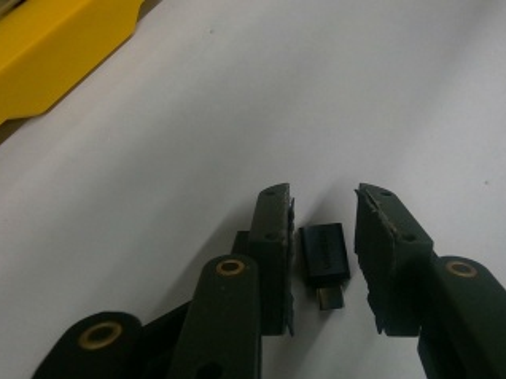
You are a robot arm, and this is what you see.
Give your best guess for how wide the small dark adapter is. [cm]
1.3
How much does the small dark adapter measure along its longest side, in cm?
2.7
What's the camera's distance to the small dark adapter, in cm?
11.1
